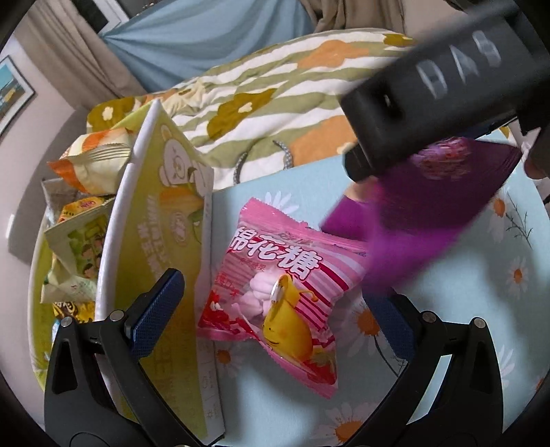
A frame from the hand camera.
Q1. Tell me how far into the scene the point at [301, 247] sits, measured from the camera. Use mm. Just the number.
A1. 116

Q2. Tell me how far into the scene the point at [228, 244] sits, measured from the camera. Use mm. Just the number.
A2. 206

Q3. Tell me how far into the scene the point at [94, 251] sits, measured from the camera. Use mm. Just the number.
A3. 107

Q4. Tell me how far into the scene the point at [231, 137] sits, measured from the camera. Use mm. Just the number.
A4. 536

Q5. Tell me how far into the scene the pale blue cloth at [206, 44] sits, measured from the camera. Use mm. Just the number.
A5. 994

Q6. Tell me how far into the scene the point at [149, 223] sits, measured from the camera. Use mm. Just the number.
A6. 121

